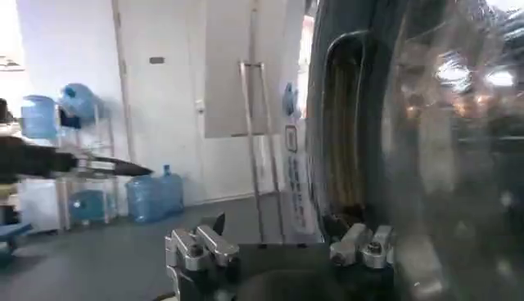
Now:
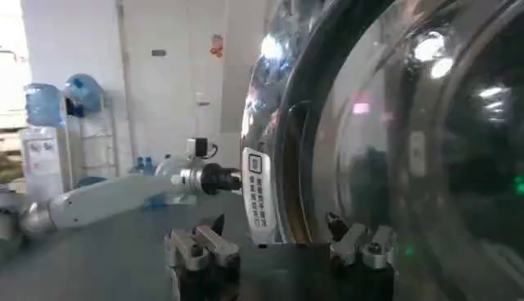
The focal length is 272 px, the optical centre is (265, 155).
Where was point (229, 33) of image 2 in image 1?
[210, 26]
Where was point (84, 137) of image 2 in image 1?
[81, 148]
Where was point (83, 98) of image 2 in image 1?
[77, 108]
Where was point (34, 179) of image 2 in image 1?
[28, 194]
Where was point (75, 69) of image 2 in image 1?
[72, 80]
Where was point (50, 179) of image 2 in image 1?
[43, 193]
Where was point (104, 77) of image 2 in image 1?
[101, 87]
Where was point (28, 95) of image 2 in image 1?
[22, 108]
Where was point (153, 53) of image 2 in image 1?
[151, 61]
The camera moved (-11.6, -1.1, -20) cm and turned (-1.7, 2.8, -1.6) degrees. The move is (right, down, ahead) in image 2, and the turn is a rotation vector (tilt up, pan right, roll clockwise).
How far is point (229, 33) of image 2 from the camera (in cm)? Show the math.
Match in image 1: (210, 26)
Lens distortion: small
With the camera's turn undone = (210, 26) rotated by (1.7, -2.8, 1.6) degrees = (199, 13)
Disparity in x = 199 - 229 = -30 px
Pixels from centre = 199 - 265 = -66 px
Depth = (focal length * move right - pixels from centre * move ahead) / disparity = (272 * (-11.6) - (-66) * (-20)) / (-30) = (-3155.2 - 1320) / (-30) = -4475.2 / (-30) = 149.2 cm
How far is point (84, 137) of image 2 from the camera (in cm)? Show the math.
Match in image 1: (81, 148)
Lens distortion: small
With the camera's turn undone = (81, 148) rotated by (1.7, -2.8, 1.6) degrees = (61, 134)
Disparity in x = 61 - 84 = -23 px
Pixels from centre = 61 - 265 = -204 px
Depth = (focal length * move right - pixels from centre * move ahead) / disparity = (272 * (-11.6) - (-204) * (-20)) / (-23) = (-3155.2 - 4080) / (-23) = -7235.2 / (-23) = 314.6 cm
